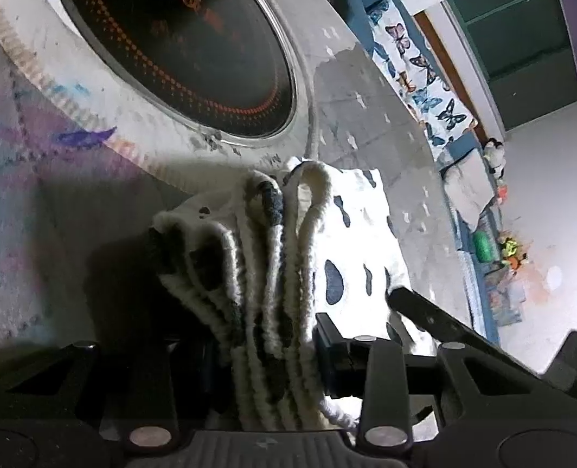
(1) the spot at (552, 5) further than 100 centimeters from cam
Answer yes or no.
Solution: yes
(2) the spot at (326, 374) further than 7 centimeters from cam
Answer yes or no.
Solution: yes
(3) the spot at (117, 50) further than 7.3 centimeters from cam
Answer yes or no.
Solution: yes
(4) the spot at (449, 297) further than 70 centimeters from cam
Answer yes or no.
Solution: no
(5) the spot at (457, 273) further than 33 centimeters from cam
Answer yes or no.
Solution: yes
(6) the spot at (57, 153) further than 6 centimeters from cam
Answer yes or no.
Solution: yes
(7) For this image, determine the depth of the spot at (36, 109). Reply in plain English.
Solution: From the viewpoint of this photo, the spot at (36, 109) is 12.7 centimeters away.
